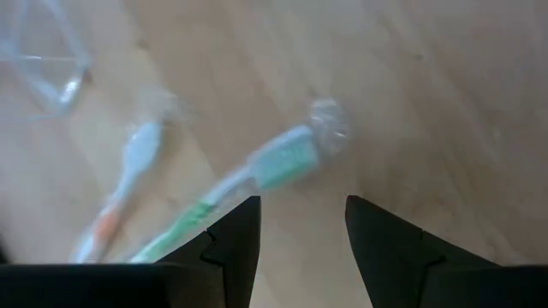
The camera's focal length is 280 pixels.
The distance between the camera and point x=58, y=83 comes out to 17.9 centimeters.
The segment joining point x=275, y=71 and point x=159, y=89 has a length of 6.7 centimeters.
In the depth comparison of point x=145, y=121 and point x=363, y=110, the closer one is point x=363, y=110.
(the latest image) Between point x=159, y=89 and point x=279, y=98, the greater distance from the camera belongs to point x=159, y=89.
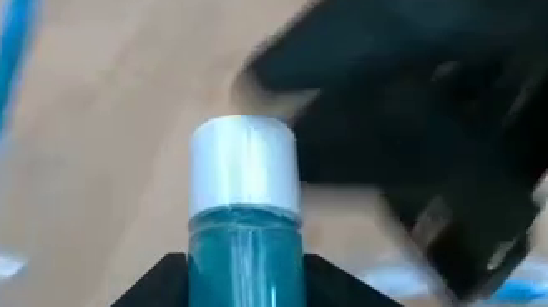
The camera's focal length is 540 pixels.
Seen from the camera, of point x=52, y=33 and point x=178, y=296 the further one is point x=52, y=33.
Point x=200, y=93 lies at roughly 30.6 centimeters from the camera.
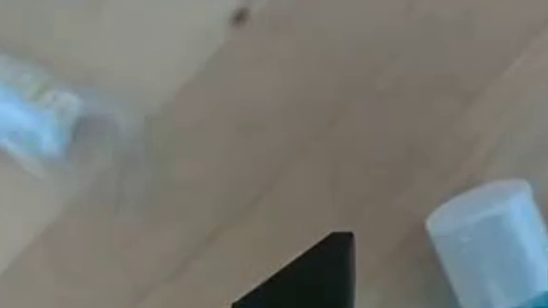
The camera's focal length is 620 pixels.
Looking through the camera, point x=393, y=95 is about 13.0 centimeters away.
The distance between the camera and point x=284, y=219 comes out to 13.4 centimeters.
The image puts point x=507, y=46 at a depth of 12.8 centimeters.
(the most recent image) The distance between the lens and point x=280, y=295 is 8.1 centimeters.
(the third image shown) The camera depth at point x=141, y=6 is 13.2 centimeters.
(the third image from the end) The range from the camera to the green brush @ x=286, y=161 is 12.0 centimeters.
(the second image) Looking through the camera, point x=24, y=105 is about 25.8 centimeters away.
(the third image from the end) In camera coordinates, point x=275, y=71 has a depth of 11.4 centimeters.
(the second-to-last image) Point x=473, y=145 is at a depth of 14.3 centimeters.
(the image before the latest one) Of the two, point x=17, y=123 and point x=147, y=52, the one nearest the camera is point x=17, y=123.
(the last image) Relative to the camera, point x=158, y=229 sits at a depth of 13.5 centimeters.
